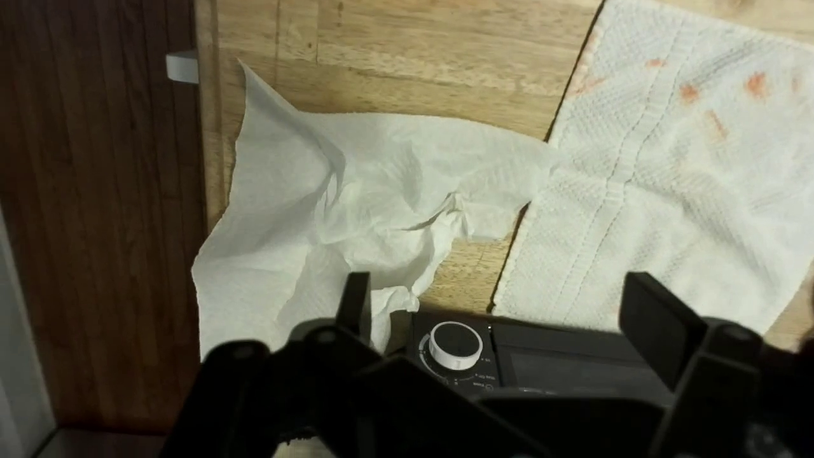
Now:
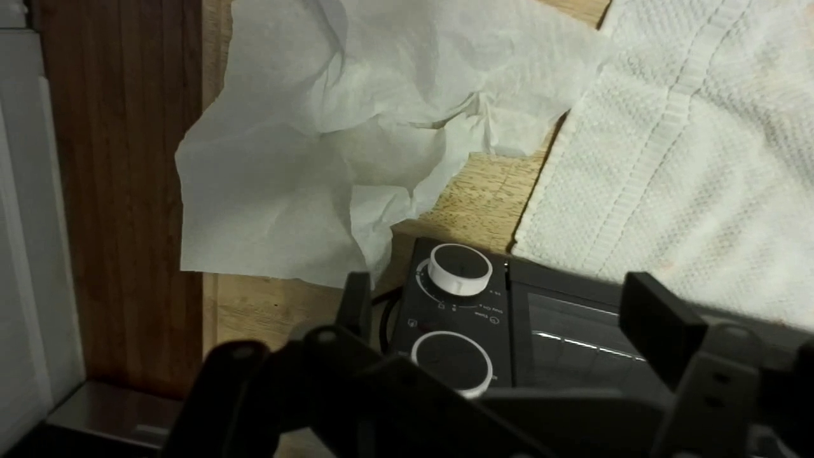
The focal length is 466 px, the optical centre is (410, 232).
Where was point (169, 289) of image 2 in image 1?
[137, 328]
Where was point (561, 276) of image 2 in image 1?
[535, 332]
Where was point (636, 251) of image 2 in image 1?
[593, 301]
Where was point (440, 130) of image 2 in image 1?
[426, 229]
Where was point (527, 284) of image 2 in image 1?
[509, 346]
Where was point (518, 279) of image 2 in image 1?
[502, 342]
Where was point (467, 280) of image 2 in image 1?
[464, 359]
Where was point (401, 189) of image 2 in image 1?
[401, 287]
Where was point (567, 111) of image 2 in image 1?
[528, 202]
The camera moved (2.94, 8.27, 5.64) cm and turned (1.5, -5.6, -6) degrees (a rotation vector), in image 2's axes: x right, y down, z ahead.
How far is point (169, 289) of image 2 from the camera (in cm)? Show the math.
Match in image 1: (137, 328)
Lens distortion: small
Corrected for the turn = (137, 328) rotated by (-1.5, 5.6, 6) degrees = (185, 310)
Disparity in y = 310 − 289 = 21 px
Pixels from centre = 310 − 232 = 78 px
Depth = (focal length × move down − pixels from centre × move ahead) ÷ disparity = (466 × 8.27 − 78 × 5.64) ÷ 21 = (3853.82 − 439.92) ÷ 21 = 3413.9 ÷ 21 = 162.6 cm
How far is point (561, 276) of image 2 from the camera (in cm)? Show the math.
Match in image 1: (535, 332)
Lens distortion: small
Corrected for the turn = (535, 332) rotated by (-1.5, 5.6, 6) degrees = (574, 364)
Disparity in y = 364 − 276 = 88 px
Pixels from centre = 364 − 232 = 132 px
Depth = (focal length × move down − pixels from centre × move ahead) ÷ disparity = (466 × 8.27 − 132 × 5.64) ÷ 88 = (3853.82 − 744.48) ÷ 88 = 3109.34 ÷ 88 = 35.3 cm
